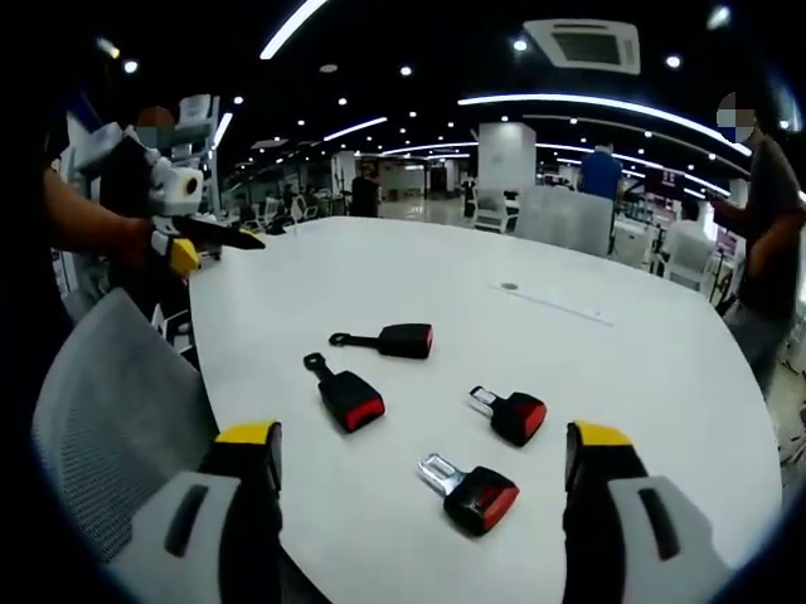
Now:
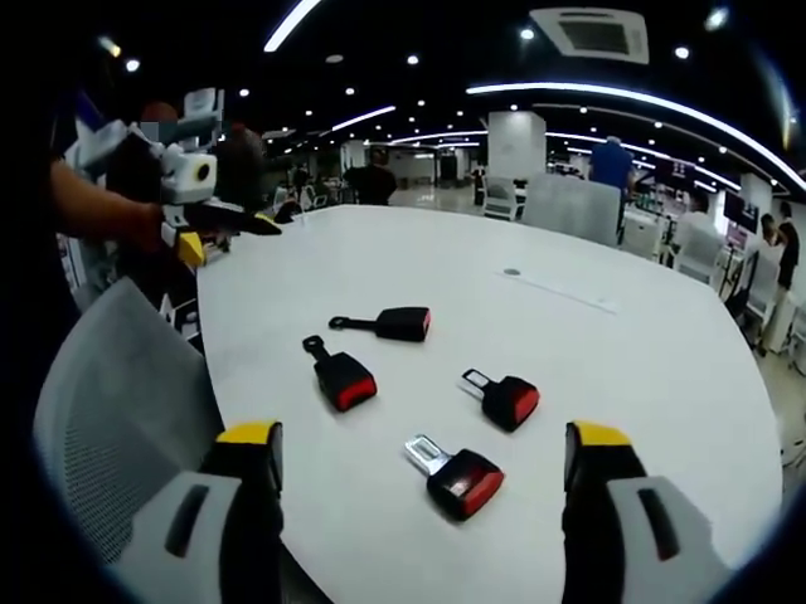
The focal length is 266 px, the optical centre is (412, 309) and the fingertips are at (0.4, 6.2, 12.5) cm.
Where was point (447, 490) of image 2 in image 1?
[466, 508]
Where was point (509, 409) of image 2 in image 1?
[518, 425]
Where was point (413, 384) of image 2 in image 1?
[420, 402]
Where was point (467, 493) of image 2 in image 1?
[486, 510]
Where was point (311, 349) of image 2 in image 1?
[313, 366]
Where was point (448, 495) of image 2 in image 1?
[468, 512]
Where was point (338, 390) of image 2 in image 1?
[345, 410]
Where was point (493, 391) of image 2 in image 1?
[501, 408]
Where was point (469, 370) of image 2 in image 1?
[475, 387]
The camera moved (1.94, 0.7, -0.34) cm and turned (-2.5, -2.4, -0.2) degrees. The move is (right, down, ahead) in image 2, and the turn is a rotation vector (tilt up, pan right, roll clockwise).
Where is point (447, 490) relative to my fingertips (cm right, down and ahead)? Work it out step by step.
Same point in image 1: (466, 508)
Lens distortion: too large to triangulate
Depth by eye ≈ 16.2 cm
Right of the camera ≈ 2.6 cm
Down from the camera ≈ 13.4 cm
From the fingertips = (right, down, depth) - fingertips = (2.6, 13.4, 16.2) - (0.4, 6.2, 12.5) = (2.2, 7.2, 3.7) cm
Between the fingers? no
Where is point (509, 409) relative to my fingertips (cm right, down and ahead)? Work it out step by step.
Same point in image 1: (518, 425)
Lens distortion: too large to triangulate
Depth by eye ≈ 22.6 cm
Right of the camera ≈ 9.1 cm
Down from the camera ≈ 9.4 cm
From the fingertips = (right, down, depth) - fingertips = (9.1, 9.4, 22.6) - (0.4, 6.2, 12.5) = (8.7, 3.2, 10.1) cm
Between the fingers? no
